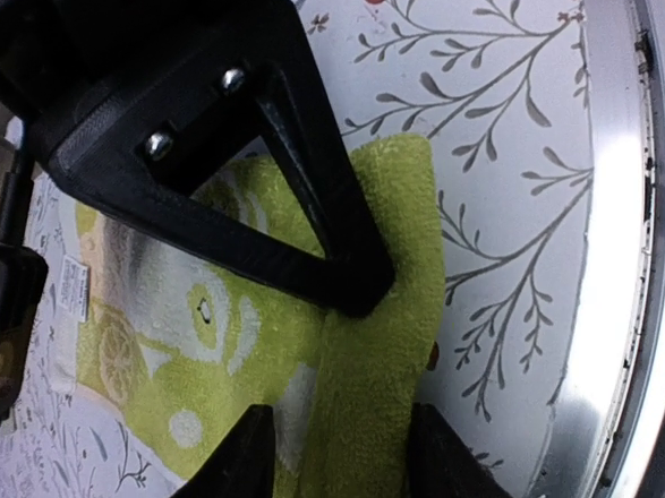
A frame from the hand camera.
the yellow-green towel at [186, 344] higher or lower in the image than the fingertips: higher
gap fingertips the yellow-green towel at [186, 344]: 6.5cm
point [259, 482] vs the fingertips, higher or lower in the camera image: lower
